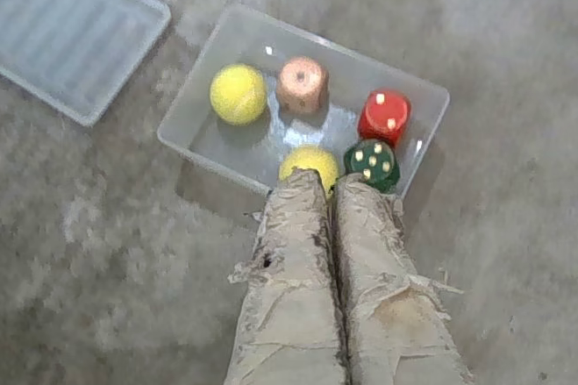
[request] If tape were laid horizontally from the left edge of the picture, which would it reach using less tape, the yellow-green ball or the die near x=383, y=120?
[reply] The yellow-green ball
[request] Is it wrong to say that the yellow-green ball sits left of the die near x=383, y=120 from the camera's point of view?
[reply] No
